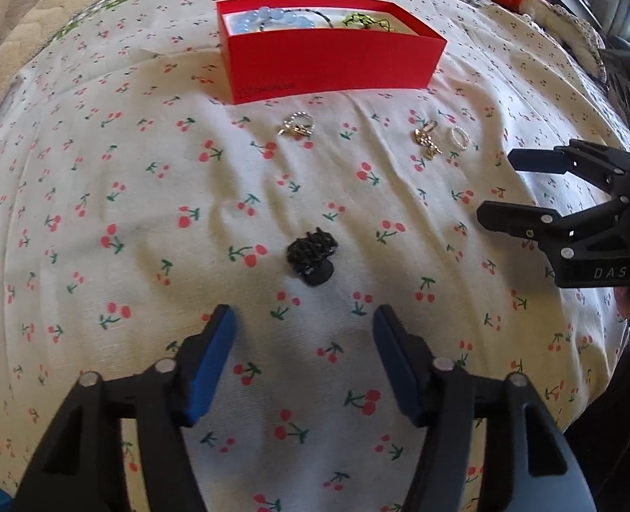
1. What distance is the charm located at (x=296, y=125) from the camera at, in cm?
The camera is 16.8 centimeters from the charm located at (x=296, y=125).
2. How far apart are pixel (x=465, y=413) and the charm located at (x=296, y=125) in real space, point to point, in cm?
The distance is about 17.7 centimeters.
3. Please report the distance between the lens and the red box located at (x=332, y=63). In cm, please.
Somewhere near 16.4 centimeters.
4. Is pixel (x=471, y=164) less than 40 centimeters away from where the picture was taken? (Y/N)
Y
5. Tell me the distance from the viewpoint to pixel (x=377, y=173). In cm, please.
Approximately 16.2 centimeters.
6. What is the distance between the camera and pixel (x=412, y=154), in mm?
173 millimeters, roughly.
